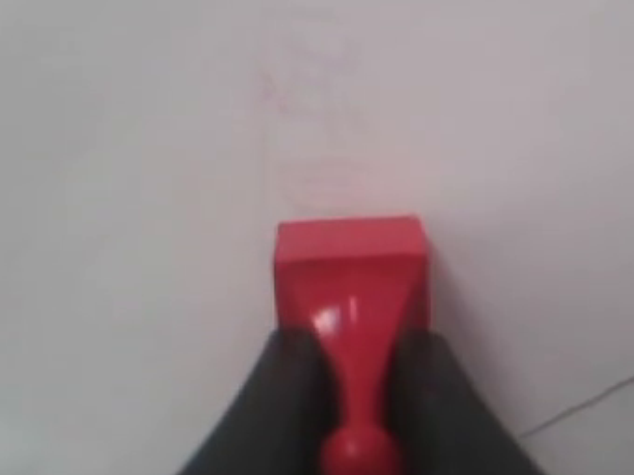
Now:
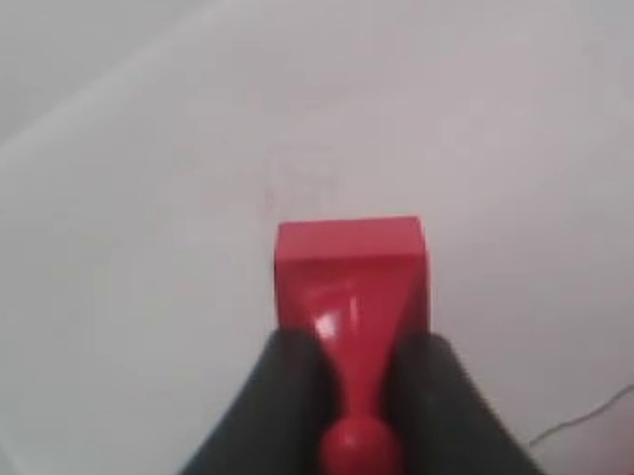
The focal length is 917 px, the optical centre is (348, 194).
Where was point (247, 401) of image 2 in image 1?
on the gripper
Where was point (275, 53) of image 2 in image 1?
out of view
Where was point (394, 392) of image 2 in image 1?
on the gripper
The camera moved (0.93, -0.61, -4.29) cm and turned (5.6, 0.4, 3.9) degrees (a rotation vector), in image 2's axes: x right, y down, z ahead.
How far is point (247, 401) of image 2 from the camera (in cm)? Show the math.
Same point in image 1: it moves with the camera, so can't triangulate
Depth ≈ 10.1 cm
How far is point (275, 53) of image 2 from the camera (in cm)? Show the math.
Same point in image 1: out of view, so can't triangulate
Depth ≈ 17.8 cm
